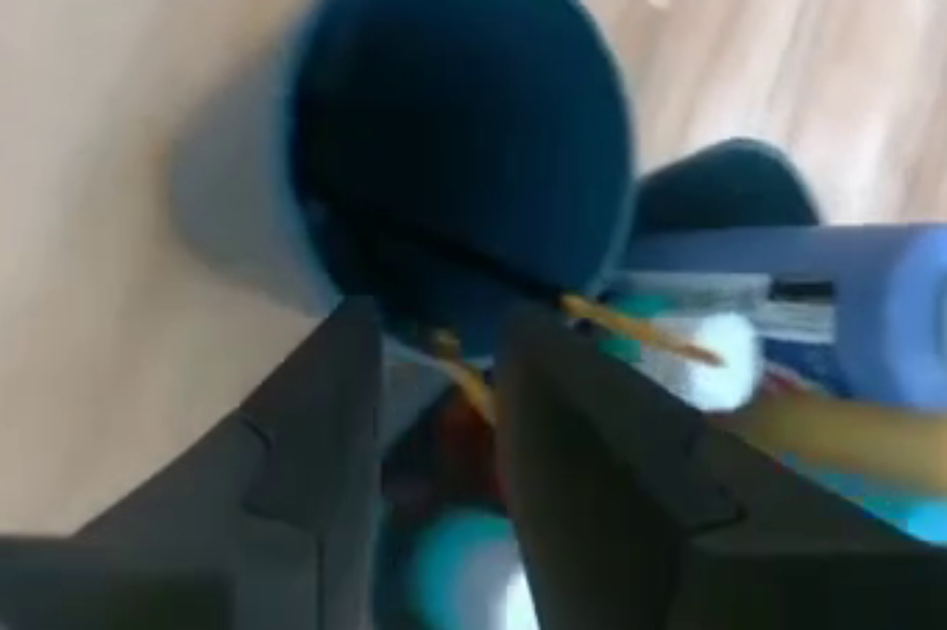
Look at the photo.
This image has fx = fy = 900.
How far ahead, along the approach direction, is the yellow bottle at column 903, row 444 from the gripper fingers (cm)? 11.5 cm
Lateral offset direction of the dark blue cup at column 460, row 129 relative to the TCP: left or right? Right
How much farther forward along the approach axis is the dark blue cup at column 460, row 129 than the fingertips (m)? 0.130 m
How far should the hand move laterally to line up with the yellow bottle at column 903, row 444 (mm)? Right by 137 mm
